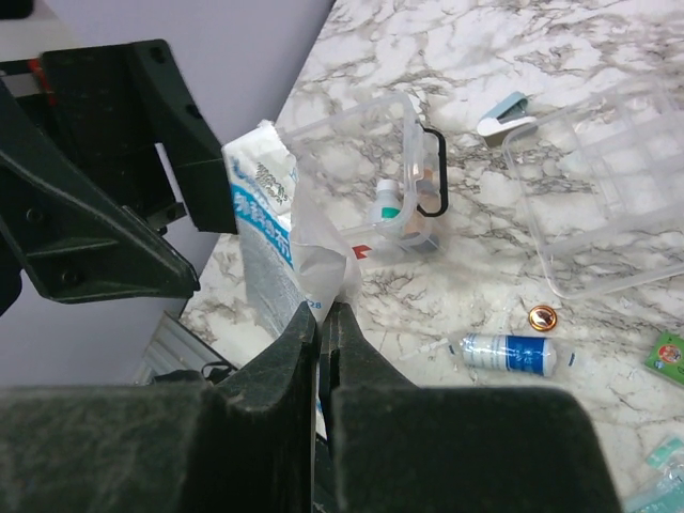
> how far away is the point at (491, 455) from the camera in this shot
A) 0.010 meters
B) 0.031 meters
C) 0.018 meters
B
> Report the point-to-point distance between the point at (626, 125) and the point at (90, 80).
A) 0.480 meters
B) 0.689 meters
A
> How far into the scene is the point at (90, 80), counting from the camera?
A) 0.196 meters
B) 0.133 meters
C) 0.291 meters
D) 0.090 meters
A
> Could you estimate how far the point at (626, 125) is from the camera?
A) 0.222 meters
B) 0.114 meters
C) 0.432 meters
D) 0.059 meters
C
> what depth is the point at (605, 157) at
A) 0.434 meters
B) 0.254 meters
A
> Please tell me the depth of the point at (378, 378) as seen from the camera.
A) 0.080 meters
B) 0.013 meters
C) 0.044 meters
D) 0.024 meters
A
> Measure the point at (605, 157) to the point at (491, 455), straight line.
A) 0.495 meters
B) 0.146 meters
C) 0.269 meters
A
